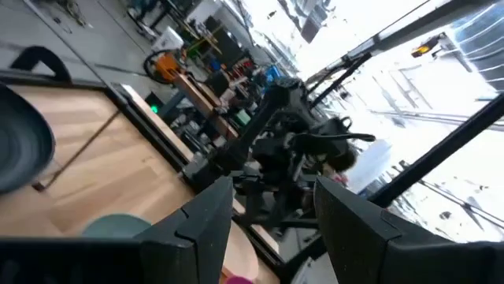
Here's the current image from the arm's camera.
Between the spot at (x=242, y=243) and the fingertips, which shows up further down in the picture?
The spot at (x=242, y=243).
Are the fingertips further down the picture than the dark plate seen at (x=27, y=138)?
Yep.
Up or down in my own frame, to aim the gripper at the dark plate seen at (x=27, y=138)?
Down.
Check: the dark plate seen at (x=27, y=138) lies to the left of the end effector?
Yep.
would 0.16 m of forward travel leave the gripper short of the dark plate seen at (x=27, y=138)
Yep.
